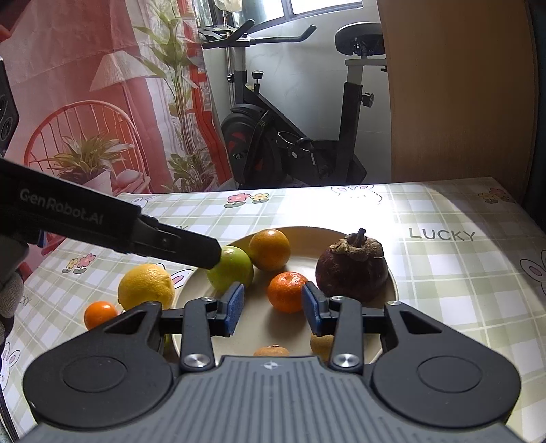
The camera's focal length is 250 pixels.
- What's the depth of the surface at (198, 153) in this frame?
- In this image, the depth of the surface at (198, 153) is roughly 108.2 centimetres.
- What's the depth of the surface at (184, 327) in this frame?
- In this image, the depth of the surface at (184, 327) is roughly 7.3 centimetres.
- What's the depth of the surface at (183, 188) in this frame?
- In this image, the depth of the surface at (183, 188) is roughly 98.8 centimetres.
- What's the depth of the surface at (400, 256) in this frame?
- In this image, the depth of the surface at (400, 256) is roughly 24.8 centimetres.
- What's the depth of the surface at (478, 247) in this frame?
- In this image, the depth of the surface at (478, 247) is roughly 22.1 centimetres.
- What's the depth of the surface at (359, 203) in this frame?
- In this image, the depth of the surface at (359, 203) is roughly 35.2 centimetres.
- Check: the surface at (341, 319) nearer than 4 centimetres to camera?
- no
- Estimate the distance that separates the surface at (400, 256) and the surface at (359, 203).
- The distance separating the surface at (400, 256) and the surface at (359, 203) is roughly 12.3 centimetres.
